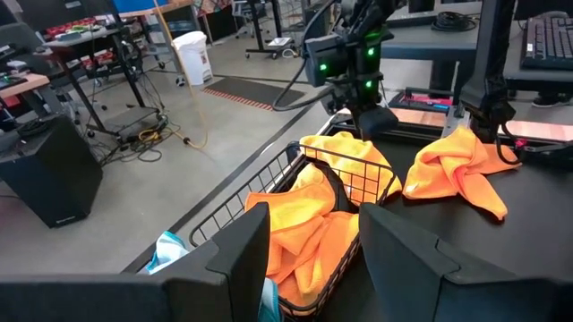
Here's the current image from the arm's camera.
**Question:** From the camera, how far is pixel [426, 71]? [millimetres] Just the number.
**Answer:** 3086

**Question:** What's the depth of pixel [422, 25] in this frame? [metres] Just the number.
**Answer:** 1.124

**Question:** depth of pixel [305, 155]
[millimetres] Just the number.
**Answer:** 729

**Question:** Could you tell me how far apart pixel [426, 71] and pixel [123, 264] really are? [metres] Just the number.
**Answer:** 3.232

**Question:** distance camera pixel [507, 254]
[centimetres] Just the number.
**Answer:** 45.8

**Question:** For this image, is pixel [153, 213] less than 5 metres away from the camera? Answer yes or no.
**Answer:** yes

